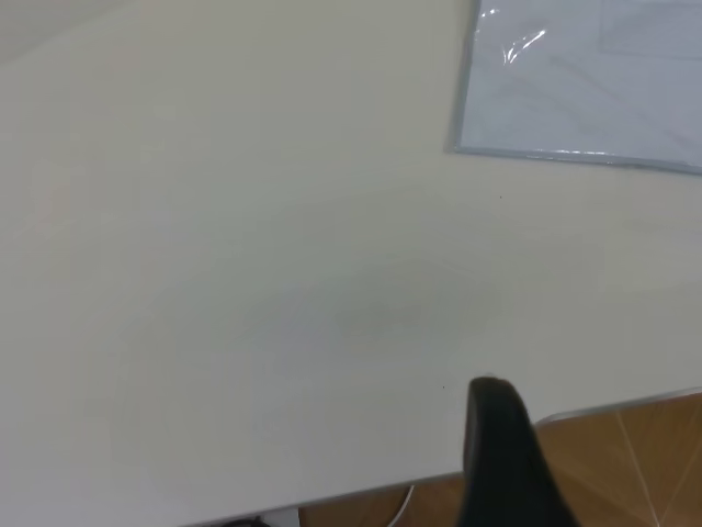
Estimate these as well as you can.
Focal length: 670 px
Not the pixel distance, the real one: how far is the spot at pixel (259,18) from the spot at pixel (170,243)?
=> Approximately 24.4 cm
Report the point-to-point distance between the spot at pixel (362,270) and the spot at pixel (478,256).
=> Approximately 8.9 cm
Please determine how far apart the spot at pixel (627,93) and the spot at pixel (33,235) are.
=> Approximately 50.3 cm
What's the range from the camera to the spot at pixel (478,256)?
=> Approximately 51.2 cm
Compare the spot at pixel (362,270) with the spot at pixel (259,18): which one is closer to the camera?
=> The spot at pixel (362,270)
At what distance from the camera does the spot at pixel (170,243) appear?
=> Approximately 53.8 cm
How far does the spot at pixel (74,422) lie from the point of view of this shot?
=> Approximately 47.8 cm
